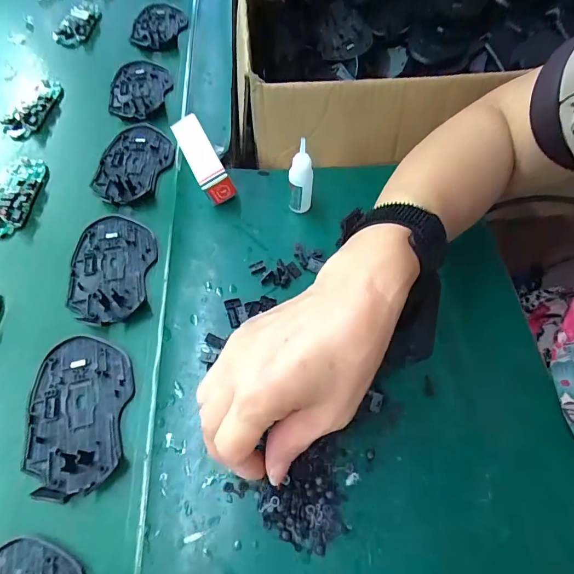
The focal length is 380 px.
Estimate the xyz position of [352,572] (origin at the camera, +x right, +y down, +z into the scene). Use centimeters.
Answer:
(4.0, 17.5, 23.6)

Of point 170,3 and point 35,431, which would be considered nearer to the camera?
point 35,431

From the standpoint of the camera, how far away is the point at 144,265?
1.138 feet

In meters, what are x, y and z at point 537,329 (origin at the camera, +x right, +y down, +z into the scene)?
(0.255, 0.044, 0.391)

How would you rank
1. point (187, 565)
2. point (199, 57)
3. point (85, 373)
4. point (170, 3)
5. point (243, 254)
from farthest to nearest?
point (170, 3) → point (199, 57) → point (243, 254) → point (85, 373) → point (187, 565)

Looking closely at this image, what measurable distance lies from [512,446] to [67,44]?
708 mm

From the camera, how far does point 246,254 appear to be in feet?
1.14

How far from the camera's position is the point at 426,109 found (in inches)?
15.47

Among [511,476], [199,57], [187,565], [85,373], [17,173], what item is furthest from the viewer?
[199,57]

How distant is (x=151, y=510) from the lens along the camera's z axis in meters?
0.25

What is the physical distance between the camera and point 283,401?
0.18m

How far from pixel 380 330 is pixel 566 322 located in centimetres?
19.3

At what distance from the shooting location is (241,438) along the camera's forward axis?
7.36 inches

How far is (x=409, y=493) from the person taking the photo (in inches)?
10.13

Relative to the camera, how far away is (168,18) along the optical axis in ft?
1.88

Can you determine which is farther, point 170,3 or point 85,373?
point 170,3

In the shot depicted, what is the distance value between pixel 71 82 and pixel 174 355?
41.4cm

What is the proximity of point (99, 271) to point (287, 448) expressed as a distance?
0.773 feet

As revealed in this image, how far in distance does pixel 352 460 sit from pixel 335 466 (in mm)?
13

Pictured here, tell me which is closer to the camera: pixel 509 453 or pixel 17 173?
pixel 509 453

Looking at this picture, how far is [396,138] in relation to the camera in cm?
42.3

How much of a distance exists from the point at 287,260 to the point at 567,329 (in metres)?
0.23

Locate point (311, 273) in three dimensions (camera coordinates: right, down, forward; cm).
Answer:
(2.1, -1.2, 33.5)
